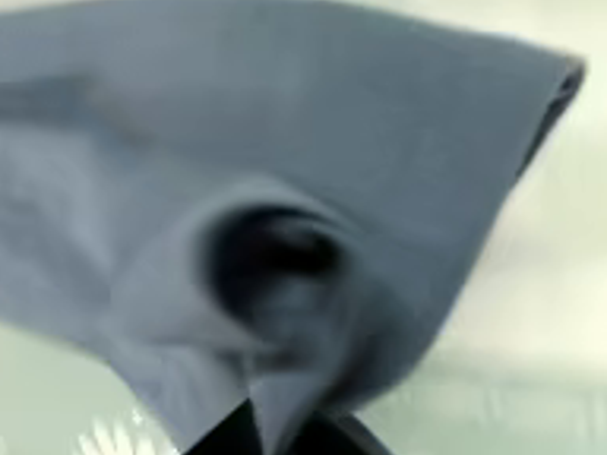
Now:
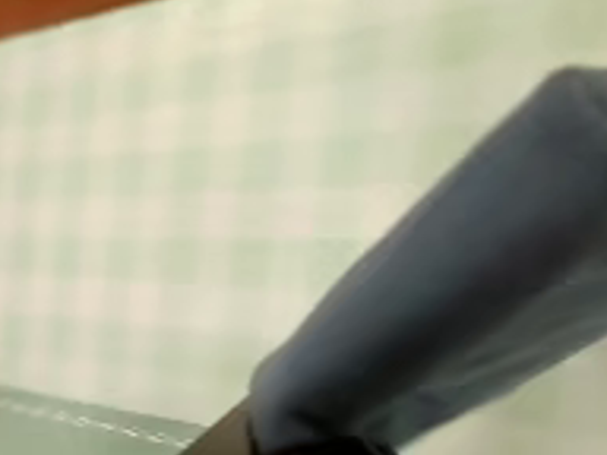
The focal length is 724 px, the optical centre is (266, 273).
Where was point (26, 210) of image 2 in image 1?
out of view
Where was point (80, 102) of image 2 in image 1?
out of view
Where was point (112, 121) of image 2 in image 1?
out of view
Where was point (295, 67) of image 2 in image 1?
out of view
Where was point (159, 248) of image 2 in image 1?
out of view
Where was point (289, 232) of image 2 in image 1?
out of view
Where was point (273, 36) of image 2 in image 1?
out of view
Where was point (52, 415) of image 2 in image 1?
out of view
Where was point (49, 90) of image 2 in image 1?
out of view
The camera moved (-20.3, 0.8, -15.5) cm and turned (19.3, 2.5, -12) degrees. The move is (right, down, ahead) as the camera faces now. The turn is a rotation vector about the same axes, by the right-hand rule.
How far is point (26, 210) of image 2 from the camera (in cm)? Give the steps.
Same point in image 1: out of view, so can't triangulate
Depth ≈ 77.1 cm
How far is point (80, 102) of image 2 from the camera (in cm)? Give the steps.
Same point in image 1: out of view, so can't triangulate
Depth ≈ 72.5 cm
